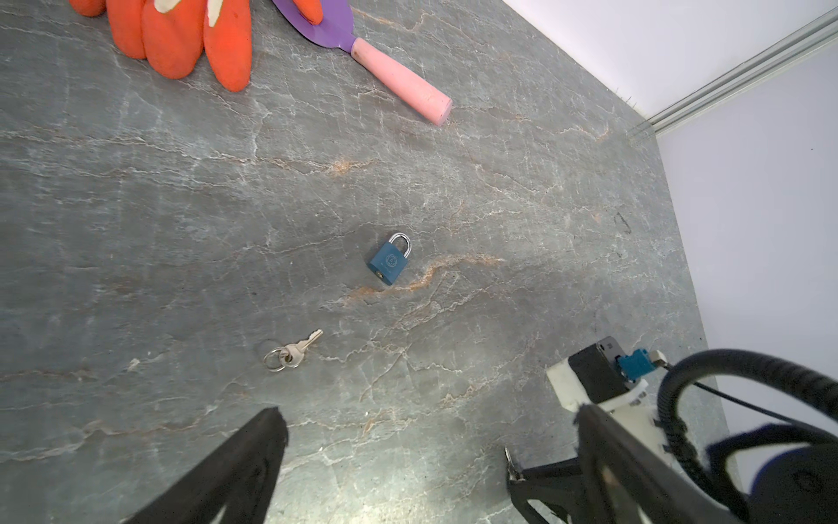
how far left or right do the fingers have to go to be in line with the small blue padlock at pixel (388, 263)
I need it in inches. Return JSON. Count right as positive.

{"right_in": -1}

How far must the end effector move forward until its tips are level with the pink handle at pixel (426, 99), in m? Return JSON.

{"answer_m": 0.24}

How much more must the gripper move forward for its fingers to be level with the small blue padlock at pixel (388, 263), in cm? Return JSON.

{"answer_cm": 15}

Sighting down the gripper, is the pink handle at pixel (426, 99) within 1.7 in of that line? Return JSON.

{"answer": false}

